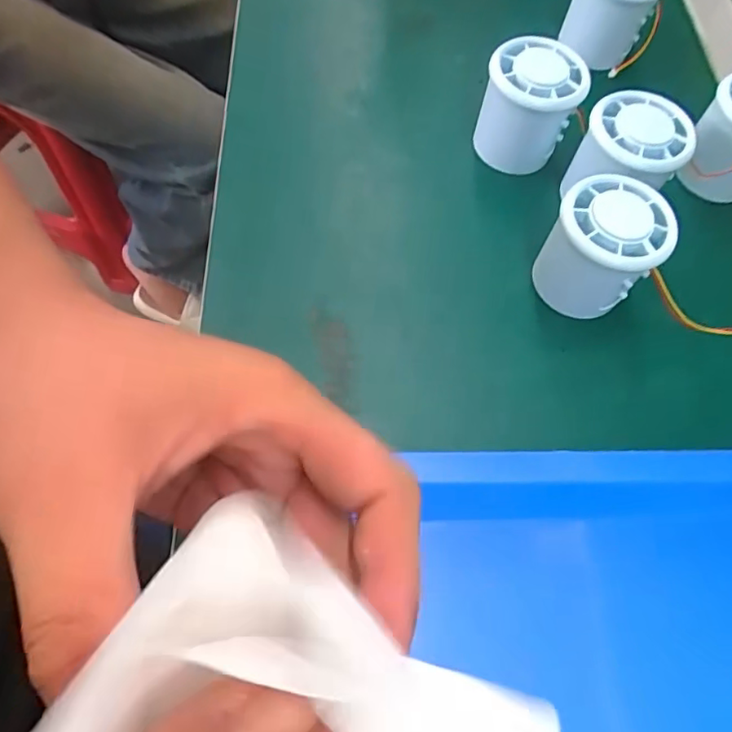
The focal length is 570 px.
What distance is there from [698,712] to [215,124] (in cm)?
68.0

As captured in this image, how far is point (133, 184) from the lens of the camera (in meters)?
0.786

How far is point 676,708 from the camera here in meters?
0.246

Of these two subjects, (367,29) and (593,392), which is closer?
(593,392)

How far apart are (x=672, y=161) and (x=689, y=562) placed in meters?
0.204

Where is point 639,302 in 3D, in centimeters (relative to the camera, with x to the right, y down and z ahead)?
(15.3, -3.6, 31.8)

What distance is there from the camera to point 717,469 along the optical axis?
255 mm

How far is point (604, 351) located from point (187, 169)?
568mm

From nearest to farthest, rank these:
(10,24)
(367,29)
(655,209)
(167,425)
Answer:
(167,425)
(655,209)
(367,29)
(10,24)

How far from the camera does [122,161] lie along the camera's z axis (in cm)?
74.1

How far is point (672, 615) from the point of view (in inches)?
10.06

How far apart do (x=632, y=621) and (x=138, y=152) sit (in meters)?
0.715

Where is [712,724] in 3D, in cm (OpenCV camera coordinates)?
(14.7, 15.2, 24.3)

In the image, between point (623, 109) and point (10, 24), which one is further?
point (10, 24)

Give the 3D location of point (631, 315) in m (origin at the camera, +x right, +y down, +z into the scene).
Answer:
(0.147, -0.028, 0.317)

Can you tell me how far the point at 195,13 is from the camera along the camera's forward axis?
2.524 feet

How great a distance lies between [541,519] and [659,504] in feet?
0.177

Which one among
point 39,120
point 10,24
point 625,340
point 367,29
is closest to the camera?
point 625,340

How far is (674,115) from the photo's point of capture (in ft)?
1.045

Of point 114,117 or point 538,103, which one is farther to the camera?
point 114,117

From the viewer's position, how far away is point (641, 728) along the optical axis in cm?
24.5

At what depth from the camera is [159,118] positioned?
0.669 meters

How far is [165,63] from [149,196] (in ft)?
0.561
